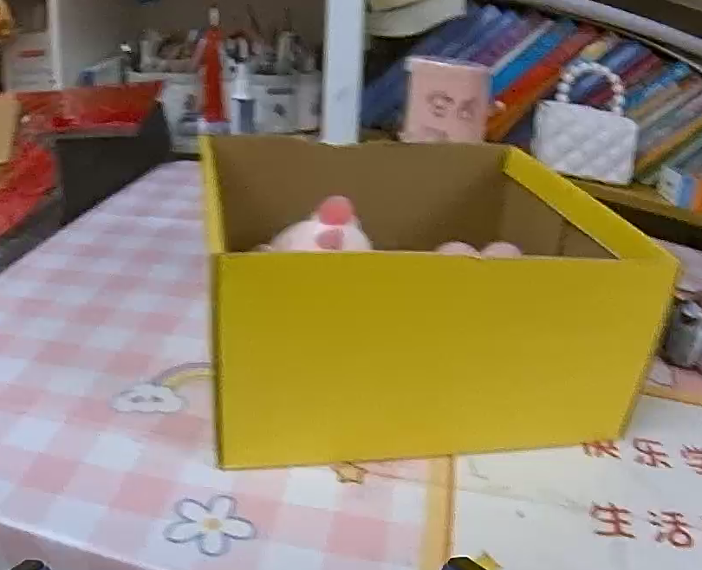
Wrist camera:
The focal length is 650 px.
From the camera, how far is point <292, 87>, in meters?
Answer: Approximately 0.881 m.
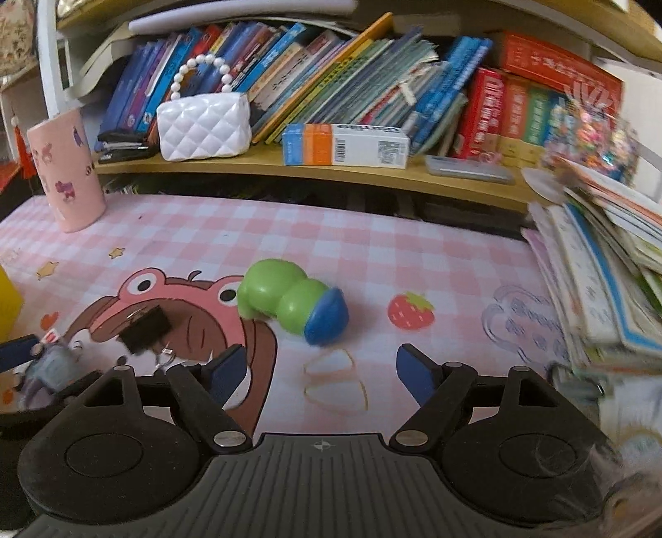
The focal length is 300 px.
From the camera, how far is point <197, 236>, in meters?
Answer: Approximately 0.306 m.
